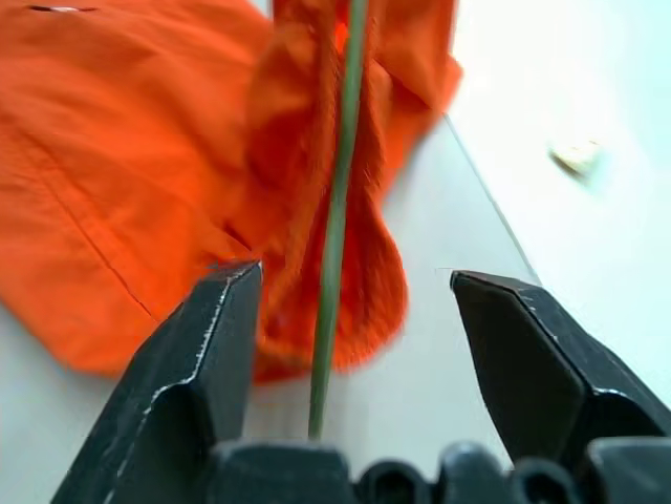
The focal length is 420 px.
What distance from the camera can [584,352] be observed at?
6.3 cm

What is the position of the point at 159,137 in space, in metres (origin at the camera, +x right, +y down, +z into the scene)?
(-0.096, -0.064, 0.233)

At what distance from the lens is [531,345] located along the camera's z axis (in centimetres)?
6.8

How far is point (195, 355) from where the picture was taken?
61 mm

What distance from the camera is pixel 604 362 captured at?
0.061 metres

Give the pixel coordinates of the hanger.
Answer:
[332, 231]

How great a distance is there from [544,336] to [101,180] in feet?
0.662

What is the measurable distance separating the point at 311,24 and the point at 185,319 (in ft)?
0.413

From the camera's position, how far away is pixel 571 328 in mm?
67

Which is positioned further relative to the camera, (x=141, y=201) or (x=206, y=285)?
(x=141, y=201)

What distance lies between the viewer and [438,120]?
368mm

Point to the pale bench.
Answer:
(450,347)

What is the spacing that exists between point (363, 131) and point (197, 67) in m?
0.174

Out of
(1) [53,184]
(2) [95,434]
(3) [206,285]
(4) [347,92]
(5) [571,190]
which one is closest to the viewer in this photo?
(2) [95,434]

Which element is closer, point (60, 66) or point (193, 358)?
point (193, 358)

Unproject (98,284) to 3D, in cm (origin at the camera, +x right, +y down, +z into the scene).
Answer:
(-9.8, 1.5, 17.4)

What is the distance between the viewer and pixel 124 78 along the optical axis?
0.241m

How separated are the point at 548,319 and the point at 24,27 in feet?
0.966

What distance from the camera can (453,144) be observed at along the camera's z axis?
367mm

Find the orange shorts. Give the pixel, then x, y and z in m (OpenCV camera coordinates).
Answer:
(157, 146), at (-0.095, -0.057, 0.228)
